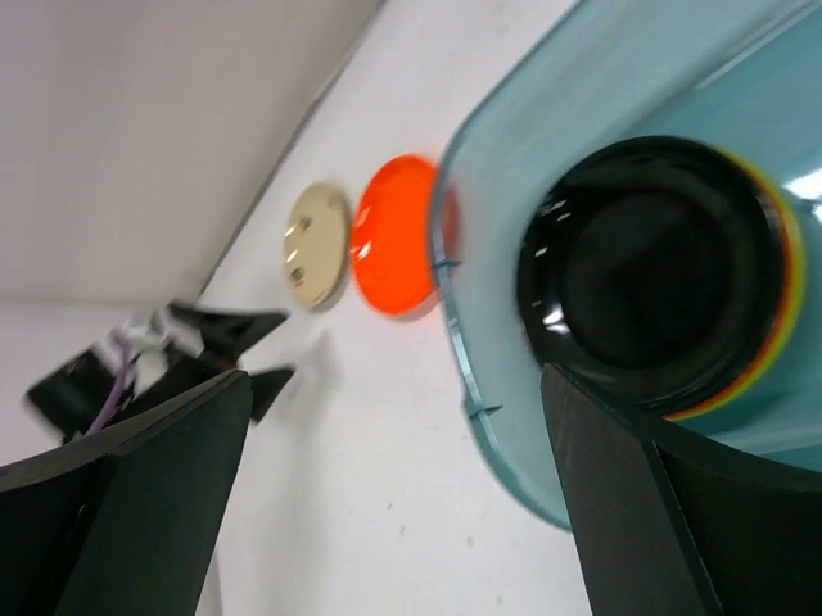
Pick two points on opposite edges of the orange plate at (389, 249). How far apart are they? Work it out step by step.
True span ~ 14.9 cm
Opposite edges: (391, 315), (392, 159)
Apparent span = sqrt((392 - 391)**2 + (315 - 159)**2) = 156 px
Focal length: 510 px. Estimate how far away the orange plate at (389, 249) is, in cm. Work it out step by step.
Depth = focal length * true span / apparent span = 510 * 14.9 / 156 = 48.7 cm
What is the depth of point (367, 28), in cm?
57.0
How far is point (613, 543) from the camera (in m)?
0.098
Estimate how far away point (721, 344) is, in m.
0.233
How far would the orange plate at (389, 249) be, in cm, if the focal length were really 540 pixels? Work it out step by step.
Depth = focal length * true span / apparent span = 540 * 14.9 / 156 = 51.6 cm
